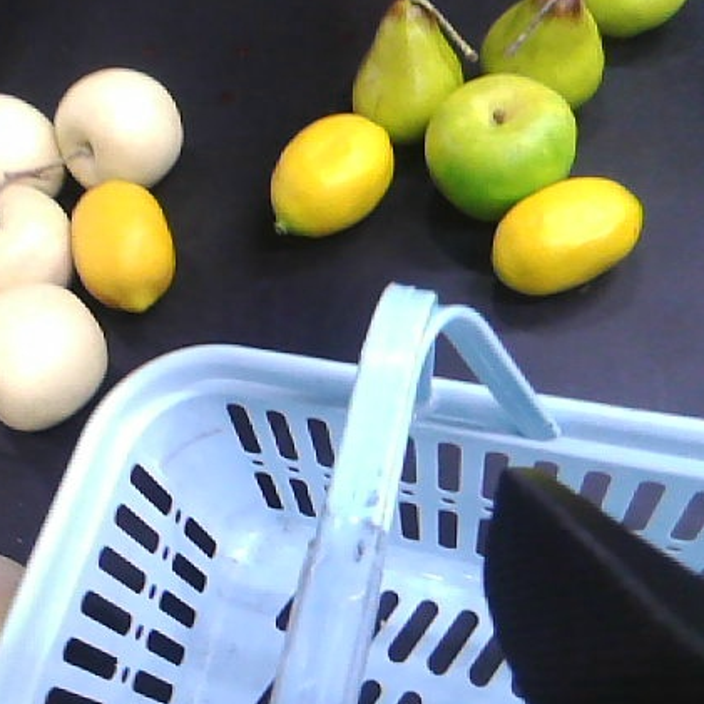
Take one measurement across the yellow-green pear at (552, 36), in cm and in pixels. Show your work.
Actual size ≈ 6.6 cm
Edge pixels: (501, 16), (604, 58)
Size in pixels = √((604 - 501)² + (58 - 16)²) = 111 px
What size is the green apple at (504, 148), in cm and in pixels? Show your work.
Actual size ≈ 7.4 cm
Edge pixels: (465, 86), (532, 192)
Size in pixels = √((532 - 465)² + (192 - 86)²) = 125 px
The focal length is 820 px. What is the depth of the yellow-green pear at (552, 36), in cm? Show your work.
Distance = focal length × actual size / size in pixels = 820 × 6.6 / 111 = 48.8 cm
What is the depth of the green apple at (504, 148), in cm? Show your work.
Distance = focal length × actual size / size in pixels = 820 × 7.4 / 125 = 48.5 cm
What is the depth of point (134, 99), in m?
0.54
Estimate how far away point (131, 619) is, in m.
0.34
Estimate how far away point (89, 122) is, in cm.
53.7
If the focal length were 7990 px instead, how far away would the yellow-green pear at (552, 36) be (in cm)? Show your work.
Distance = focal length × actual size / size in pixels = 7990 × 6.6 / 111 = 475.1 cm
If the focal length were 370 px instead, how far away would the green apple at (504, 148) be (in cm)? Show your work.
Distance = focal length × actual size / size in pixels = 370 × 7.4 / 125 = 21.9 cm
